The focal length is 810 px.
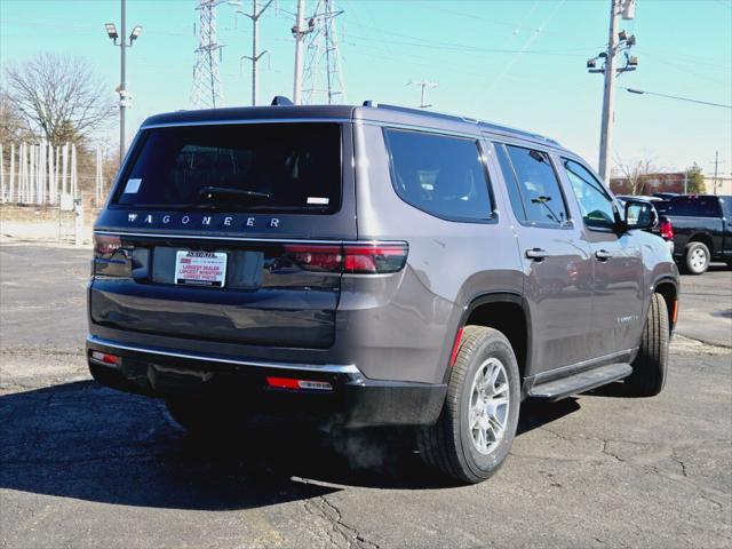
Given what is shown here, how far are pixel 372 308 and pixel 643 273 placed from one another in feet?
10.8

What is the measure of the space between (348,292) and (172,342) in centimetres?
97

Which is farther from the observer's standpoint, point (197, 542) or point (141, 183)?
point (141, 183)

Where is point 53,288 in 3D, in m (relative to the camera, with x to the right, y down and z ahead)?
(-5.04, 0.23, 13.00)

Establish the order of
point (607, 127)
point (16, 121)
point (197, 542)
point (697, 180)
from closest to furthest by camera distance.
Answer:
point (197, 542), point (607, 127), point (16, 121), point (697, 180)

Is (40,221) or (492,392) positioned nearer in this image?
(492,392)

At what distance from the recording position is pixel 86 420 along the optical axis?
213 inches

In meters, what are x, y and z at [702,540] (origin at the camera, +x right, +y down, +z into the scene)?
(1.54, 1.22, 3.70)

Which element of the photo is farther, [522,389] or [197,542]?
[522,389]

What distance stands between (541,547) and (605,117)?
85.6 feet

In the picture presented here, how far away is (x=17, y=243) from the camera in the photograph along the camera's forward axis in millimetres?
25078

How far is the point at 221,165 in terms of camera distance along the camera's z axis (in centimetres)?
405

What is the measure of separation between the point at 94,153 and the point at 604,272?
54463mm

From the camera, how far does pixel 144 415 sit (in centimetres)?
557

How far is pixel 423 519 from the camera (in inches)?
150

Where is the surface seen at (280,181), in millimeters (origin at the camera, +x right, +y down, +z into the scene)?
(-408, -446, 3863)

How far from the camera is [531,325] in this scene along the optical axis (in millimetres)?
4641

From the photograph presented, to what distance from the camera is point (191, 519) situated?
12.3ft

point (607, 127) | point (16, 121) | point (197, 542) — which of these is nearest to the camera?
point (197, 542)

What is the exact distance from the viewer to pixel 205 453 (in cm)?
476

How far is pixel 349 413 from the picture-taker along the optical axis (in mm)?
3631

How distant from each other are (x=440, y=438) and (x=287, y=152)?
160 centimetres

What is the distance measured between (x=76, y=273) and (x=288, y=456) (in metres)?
12.0
